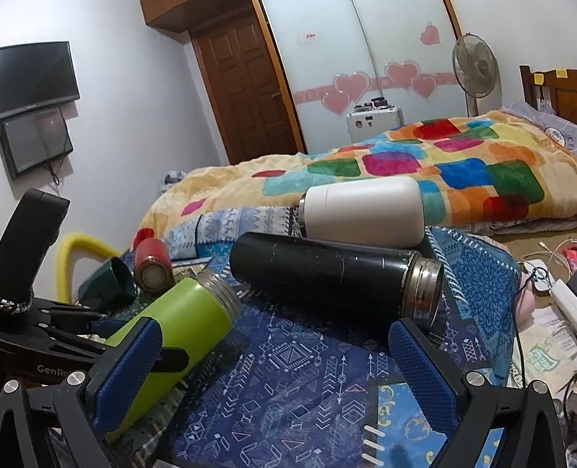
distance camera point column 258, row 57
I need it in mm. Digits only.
2344

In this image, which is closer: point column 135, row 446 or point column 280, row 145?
point column 135, row 446

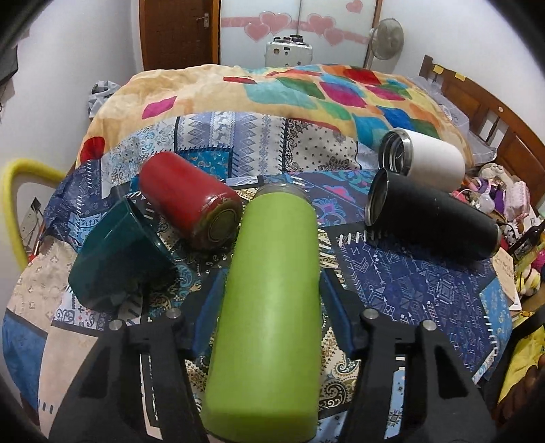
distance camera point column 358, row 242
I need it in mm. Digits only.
199

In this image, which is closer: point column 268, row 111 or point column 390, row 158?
point column 390, row 158

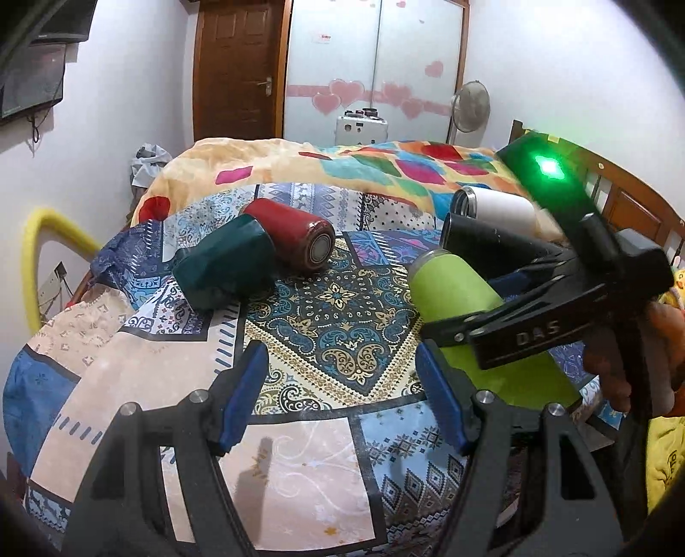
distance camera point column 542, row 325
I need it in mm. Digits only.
93

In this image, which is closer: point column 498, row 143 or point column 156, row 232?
point column 156, row 232

